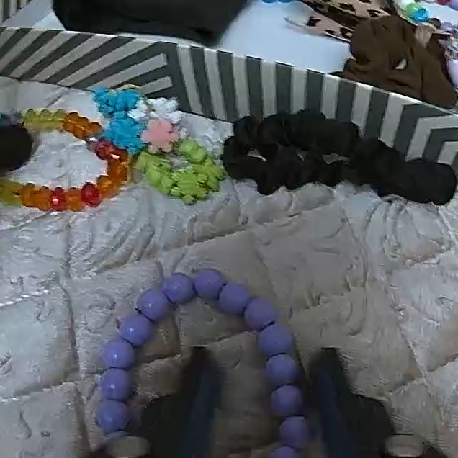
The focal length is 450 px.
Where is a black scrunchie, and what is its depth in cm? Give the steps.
Position in the image: (285, 150)
Edge pixels: (223, 149), (426, 160)
Apparent size = sqrt((426 - 223)^2 + (160 - 149)^2) = 203 px
Physical size: about 7.3 cm
Distance = focal length * physical size / apparent size = 450 * 7.3 / 203 = 16.2 cm
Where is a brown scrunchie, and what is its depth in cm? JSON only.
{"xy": [393, 56], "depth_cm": 15.9}
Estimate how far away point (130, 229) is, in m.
0.152
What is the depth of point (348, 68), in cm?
16.3
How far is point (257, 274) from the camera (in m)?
0.141
